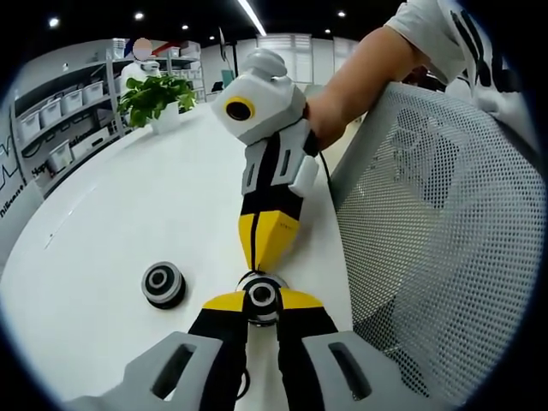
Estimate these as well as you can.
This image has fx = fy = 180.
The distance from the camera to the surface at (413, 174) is 0.139 metres.
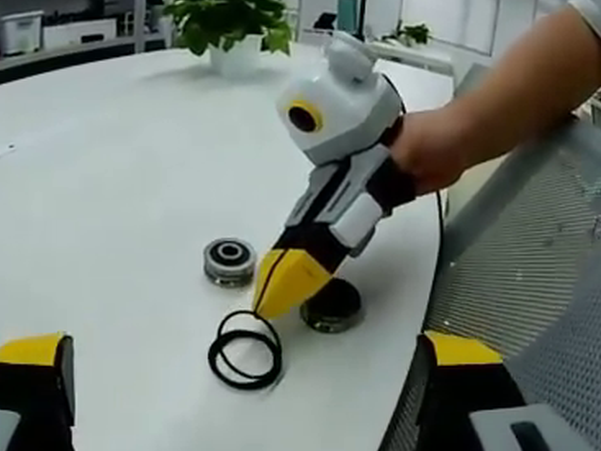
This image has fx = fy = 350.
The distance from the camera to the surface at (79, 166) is 0.378 metres.
